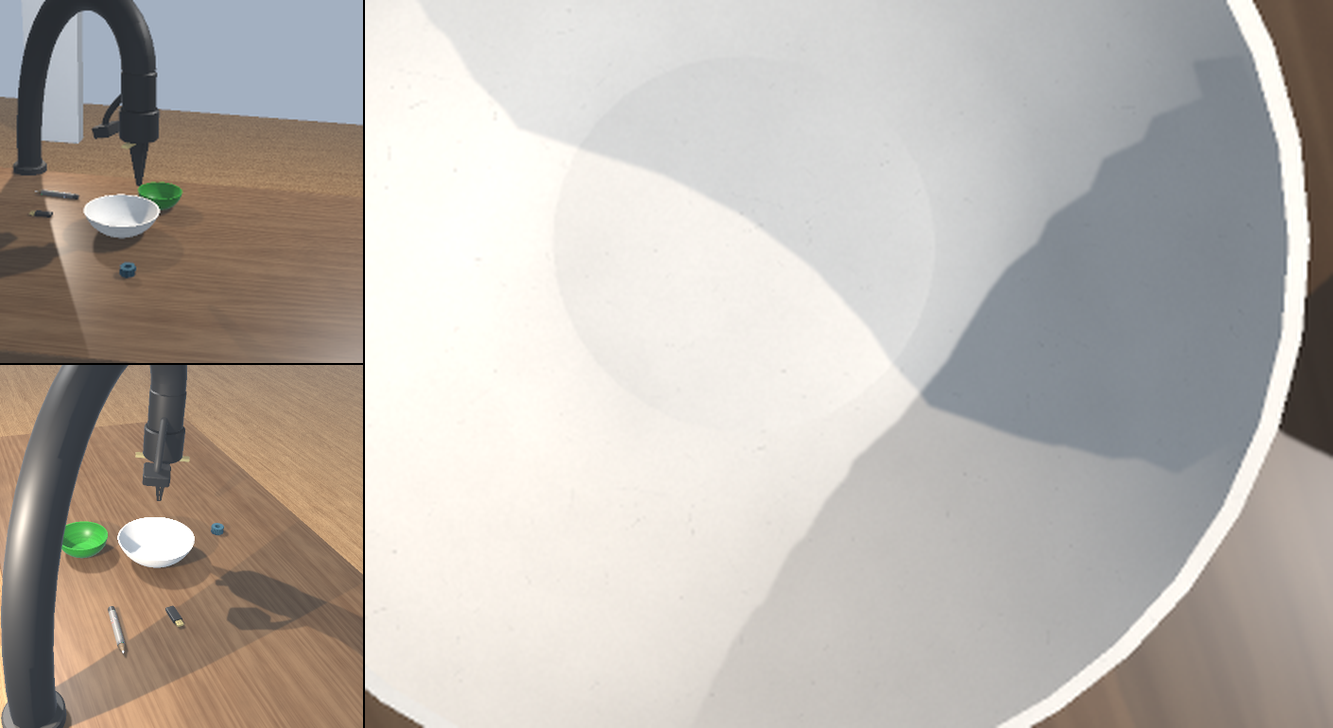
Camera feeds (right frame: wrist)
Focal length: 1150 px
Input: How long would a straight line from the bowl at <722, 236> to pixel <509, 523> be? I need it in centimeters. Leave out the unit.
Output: 6.2
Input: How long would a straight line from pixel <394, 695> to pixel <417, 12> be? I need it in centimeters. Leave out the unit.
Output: 10.3
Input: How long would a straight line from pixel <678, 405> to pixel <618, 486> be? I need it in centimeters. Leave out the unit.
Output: 1.8
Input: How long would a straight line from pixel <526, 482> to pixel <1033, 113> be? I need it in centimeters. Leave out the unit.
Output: 10.9
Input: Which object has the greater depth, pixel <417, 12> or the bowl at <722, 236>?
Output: bowl at <722, 236>
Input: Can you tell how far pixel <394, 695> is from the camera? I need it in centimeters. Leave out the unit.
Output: 17.4
